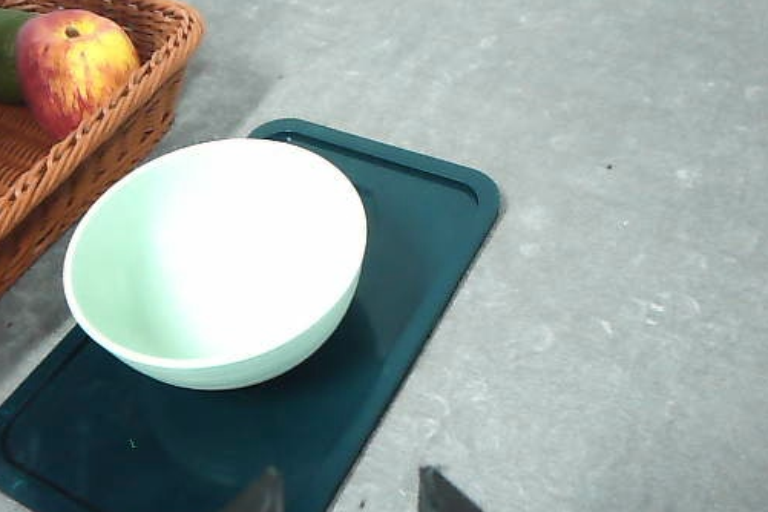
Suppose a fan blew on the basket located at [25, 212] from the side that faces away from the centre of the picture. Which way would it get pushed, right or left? right
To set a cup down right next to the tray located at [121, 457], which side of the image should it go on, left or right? left
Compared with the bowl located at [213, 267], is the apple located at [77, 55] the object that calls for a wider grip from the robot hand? no
